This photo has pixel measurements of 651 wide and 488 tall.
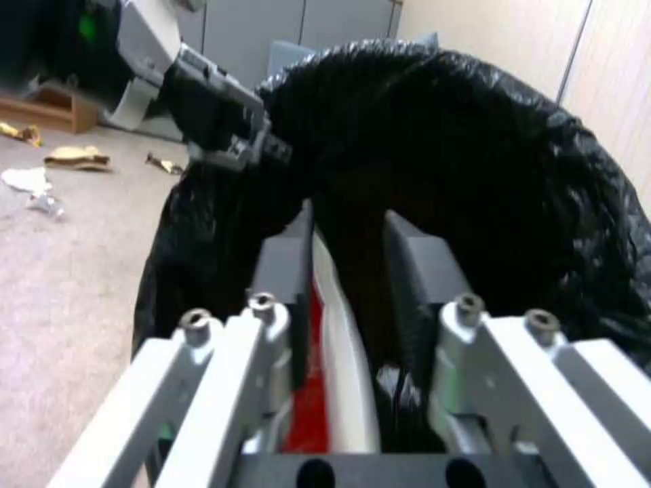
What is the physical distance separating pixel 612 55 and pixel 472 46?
1.952ft

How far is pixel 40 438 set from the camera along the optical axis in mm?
428

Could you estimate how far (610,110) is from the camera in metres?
0.838

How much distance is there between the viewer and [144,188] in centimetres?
123.9

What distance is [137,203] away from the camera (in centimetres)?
111.6

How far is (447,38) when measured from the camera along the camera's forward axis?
5.079ft

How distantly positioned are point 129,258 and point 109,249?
6.4 centimetres

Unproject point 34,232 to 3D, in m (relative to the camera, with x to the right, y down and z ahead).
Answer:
(-0.730, -0.022, 0.823)

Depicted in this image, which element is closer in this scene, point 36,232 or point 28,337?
point 28,337

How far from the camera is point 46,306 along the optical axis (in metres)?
0.623

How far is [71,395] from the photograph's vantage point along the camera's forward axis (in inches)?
19.15

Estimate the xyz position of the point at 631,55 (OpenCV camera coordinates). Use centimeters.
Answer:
(73.1, -34.3, 80.6)

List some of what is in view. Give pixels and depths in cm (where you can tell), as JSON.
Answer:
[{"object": "carton", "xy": [336, 325]}, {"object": "brown scrap", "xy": [76, 158], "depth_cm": 123.9}]

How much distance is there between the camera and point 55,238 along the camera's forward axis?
0.820m

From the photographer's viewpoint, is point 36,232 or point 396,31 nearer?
point 36,232

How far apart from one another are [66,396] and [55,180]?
885 mm

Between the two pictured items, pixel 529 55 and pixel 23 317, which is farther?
pixel 529 55

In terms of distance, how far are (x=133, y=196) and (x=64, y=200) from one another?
0.640 feet
